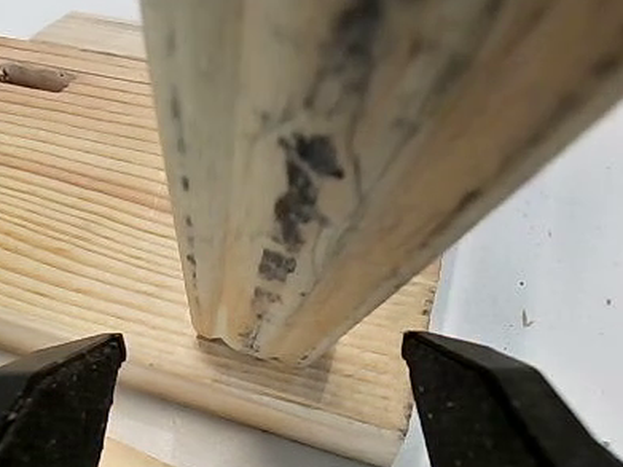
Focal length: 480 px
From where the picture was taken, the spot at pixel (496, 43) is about 47 millimeters away.
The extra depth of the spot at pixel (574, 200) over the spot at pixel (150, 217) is 71 millimeters.
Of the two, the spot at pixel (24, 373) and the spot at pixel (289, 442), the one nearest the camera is the spot at pixel (24, 373).
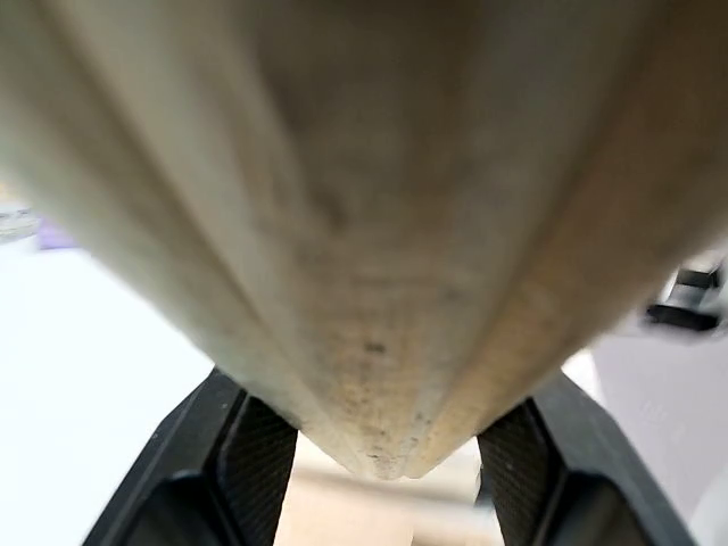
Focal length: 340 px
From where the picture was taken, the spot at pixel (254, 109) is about 30 millimeters away.
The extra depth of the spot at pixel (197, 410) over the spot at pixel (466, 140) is 31 millimeters.
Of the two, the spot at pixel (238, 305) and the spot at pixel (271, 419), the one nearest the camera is the spot at pixel (238, 305).
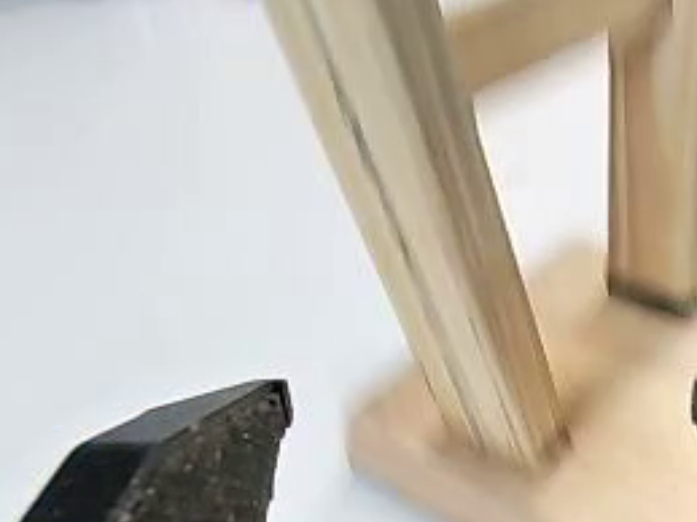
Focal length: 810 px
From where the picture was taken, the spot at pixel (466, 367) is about 211 millimeters away.
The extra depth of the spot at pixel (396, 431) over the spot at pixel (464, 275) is 53 millimeters.
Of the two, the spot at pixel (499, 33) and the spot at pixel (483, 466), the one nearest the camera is the spot at pixel (499, 33).
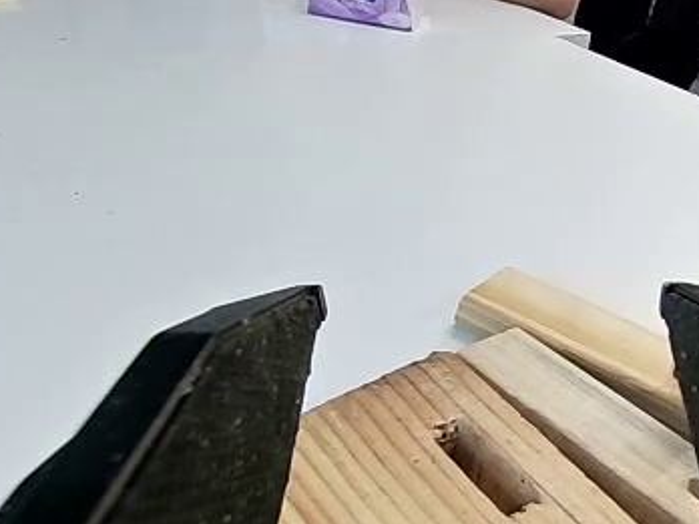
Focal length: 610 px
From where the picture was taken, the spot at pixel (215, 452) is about 71 millimeters away.
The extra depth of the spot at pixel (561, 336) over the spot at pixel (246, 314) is 153 millimeters.
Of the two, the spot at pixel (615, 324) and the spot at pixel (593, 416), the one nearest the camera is the spot at pixel (593, 416).
